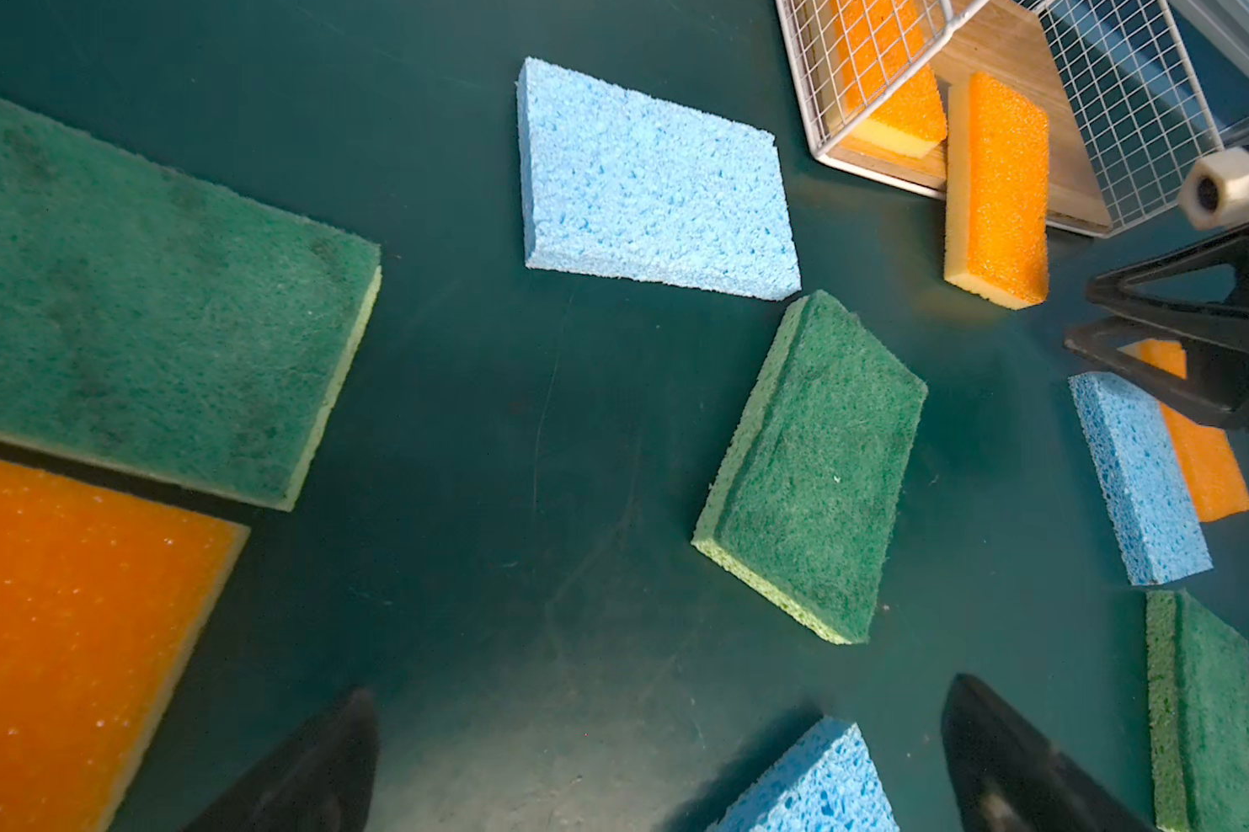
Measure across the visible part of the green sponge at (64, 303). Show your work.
Real size ≈ 6.6 cm
Opposite edges: (10, 442), (125, 152)
Size in pixels = √((125 − 10)² + (442 − 152)²) = 312 px
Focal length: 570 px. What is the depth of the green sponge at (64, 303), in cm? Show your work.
Distance from the camera = focal length × real size ÷ size in pixels = 570 × 6.6 ÷ 312 = 12.1 cm
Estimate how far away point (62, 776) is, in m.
0.11
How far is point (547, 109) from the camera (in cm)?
20.4
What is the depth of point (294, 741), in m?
0.08
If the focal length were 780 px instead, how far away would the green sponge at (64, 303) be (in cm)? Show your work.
Distance from the camera = focal length × real size ÷ size in pixels = 780 × 6.6 ÷ 312 = 16.5 cm
